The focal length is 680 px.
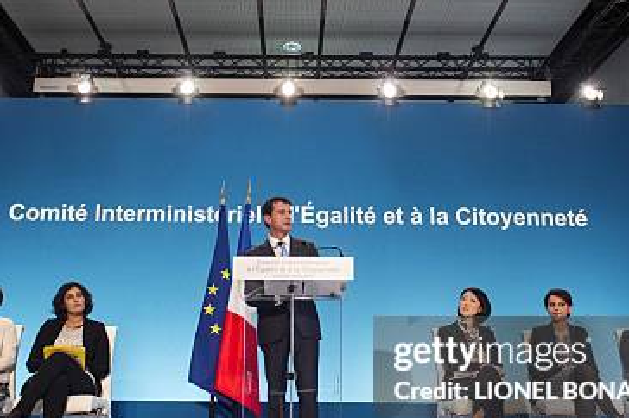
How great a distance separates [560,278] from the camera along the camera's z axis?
20.2 feet

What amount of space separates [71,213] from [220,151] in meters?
1.45

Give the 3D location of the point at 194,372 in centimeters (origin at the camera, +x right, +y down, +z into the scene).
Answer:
(-90, 122, 499)

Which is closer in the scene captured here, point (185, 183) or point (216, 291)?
point (216, 291)

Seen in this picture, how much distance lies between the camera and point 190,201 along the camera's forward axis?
6.14m

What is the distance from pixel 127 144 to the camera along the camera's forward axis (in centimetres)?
629

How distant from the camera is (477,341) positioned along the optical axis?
4.41 meters

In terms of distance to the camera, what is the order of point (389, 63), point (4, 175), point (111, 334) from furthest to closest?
point (389, 63) → point (4, 175) → point (111, 334)

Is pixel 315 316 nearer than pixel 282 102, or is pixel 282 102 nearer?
pixel 315 316

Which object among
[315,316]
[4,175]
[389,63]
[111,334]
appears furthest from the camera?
[389,63]

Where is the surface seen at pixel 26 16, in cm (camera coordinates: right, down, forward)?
(-348, -233, 825)

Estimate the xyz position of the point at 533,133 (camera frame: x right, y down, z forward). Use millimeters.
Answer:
(2022, -689, 6525)

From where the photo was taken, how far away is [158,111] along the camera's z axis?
20.9 ft

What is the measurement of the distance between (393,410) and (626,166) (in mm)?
3162

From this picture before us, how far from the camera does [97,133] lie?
20.6 feet

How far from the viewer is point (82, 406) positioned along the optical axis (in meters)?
4.28

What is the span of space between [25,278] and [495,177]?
14.2 ft

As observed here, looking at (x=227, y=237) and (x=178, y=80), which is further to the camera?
(x=178, y=80)

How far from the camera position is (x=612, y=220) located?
20.7ft

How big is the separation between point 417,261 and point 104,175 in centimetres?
293

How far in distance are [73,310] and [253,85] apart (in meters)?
5.28

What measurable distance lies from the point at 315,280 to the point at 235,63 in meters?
6.24

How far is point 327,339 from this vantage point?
572cm
